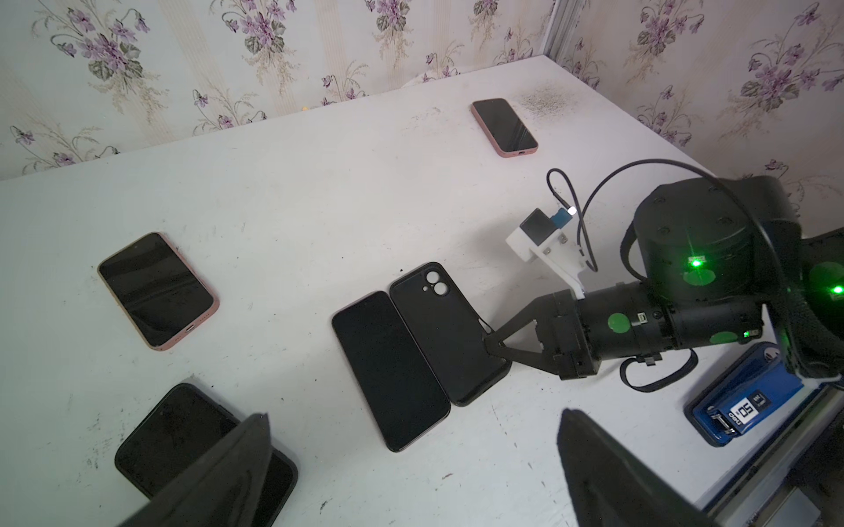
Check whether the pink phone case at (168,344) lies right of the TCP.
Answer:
no
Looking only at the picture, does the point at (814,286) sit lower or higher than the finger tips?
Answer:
higher
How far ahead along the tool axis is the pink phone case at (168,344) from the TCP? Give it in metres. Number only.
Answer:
0.180
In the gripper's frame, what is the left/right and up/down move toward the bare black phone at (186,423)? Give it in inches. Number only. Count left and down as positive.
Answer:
[8.4, 6.4]
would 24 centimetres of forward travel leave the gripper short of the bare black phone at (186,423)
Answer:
no
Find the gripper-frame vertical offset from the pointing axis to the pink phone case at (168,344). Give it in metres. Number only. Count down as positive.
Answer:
0.129
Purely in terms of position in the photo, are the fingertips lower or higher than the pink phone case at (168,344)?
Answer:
lower
